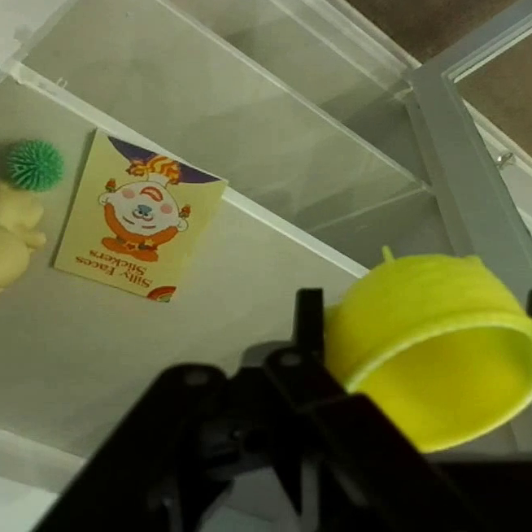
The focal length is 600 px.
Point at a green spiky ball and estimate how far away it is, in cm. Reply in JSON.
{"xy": [33, 160], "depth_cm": 42.4}
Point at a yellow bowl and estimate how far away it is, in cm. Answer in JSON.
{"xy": [420, 372], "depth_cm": 16.7}
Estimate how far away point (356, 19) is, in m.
1.038
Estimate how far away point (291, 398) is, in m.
0.110
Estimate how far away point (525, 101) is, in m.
1.172
